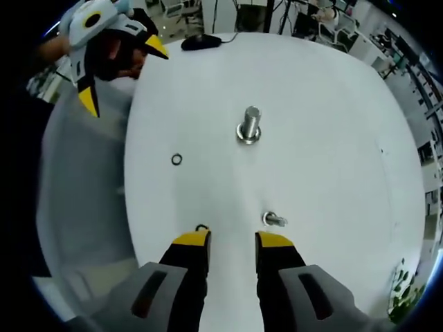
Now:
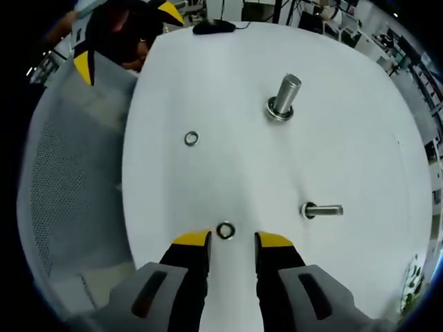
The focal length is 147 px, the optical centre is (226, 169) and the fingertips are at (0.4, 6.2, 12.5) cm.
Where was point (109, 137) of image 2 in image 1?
[111, 148]
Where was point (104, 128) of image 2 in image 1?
[106, 141]
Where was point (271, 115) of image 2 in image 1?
[240, 139]
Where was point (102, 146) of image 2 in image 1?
[105, 156]
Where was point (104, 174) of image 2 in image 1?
[108, 181]
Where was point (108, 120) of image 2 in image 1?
[110, 133]
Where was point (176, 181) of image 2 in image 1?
[166, 192]
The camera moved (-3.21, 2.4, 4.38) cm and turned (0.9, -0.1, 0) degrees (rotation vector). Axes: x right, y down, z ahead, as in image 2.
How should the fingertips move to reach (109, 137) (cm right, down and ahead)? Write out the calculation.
In image 1: (111, 148)
Lens distortion: too large to triangulate
Estimated depth ~ 16.8 cm
Right of the camera ~ -17.9 cm
Down from the camera ~ -4.8 cm
From the fingertips = (right, down, depth) - fingertips = (-17.9, -4.8, 16.8) - (0.4, 6.2, 12.5) = (-18.3, -11.0, 4.3) cm
Between the fingers? no
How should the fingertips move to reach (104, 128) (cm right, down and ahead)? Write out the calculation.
In image 1: (106, 141)
Lens distortion: too large to triangulate
Estimated depth ~ 16.1 cm
Right of the camera ~ -18.7 cm
Down from the camera ~ -6.2 cm
From the fingertips = (right, down, depth) - fingertips = (-18.7, -6.2, 16.1) - (0.4, 6.2, 12.5) = (-19.1, -12.4, 3.6) cm
Between the fingers? no
